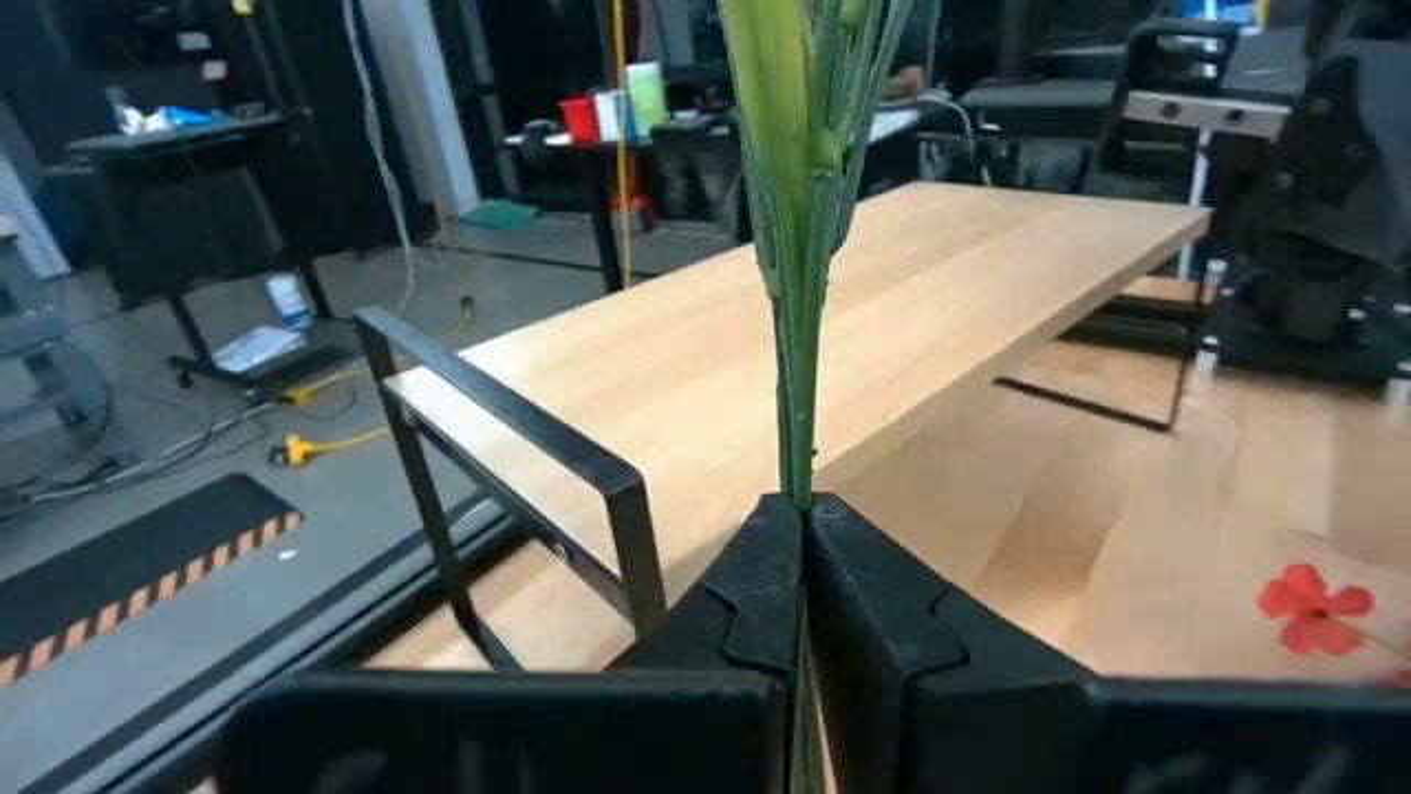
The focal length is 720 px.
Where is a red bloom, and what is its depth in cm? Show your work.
Location: (1295, 598)
Edge pixels: (1297, 652), (1326, 585)
Span in the image = sqrt((1326 - 1297)^2 + (652 - 585)^2) = 73 px
Actual span: about 3.0 cm
Depth = focal length * actual span / span in the image = 720 * 3.0 / 73 = 29.6 cm
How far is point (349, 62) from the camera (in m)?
3.82
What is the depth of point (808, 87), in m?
0.10
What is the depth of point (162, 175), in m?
2.53
